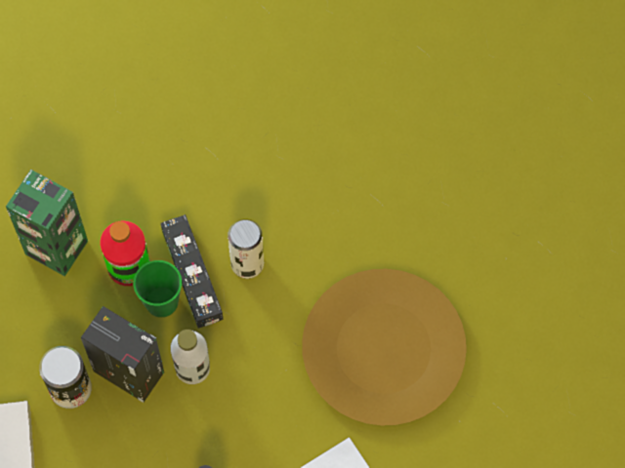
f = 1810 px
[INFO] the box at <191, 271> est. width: 0.04 meters
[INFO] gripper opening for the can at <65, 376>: 0.06 meters
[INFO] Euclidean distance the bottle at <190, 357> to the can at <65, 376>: 0.19 meters
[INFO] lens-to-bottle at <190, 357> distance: 2.73 meters
